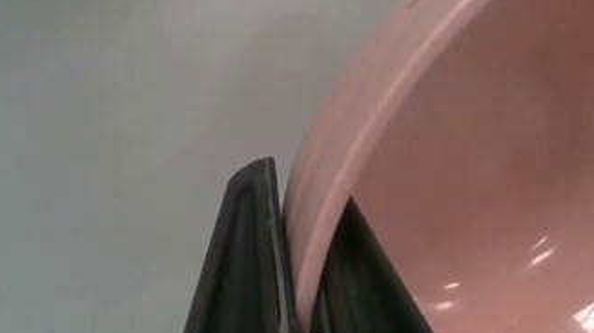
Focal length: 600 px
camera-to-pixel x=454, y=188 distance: 6.4 inches
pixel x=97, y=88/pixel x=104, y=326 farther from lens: pixel x=104, y=326
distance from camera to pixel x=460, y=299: 6.7 inches
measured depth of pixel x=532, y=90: 6.2 inches
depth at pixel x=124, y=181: 7.1 inches
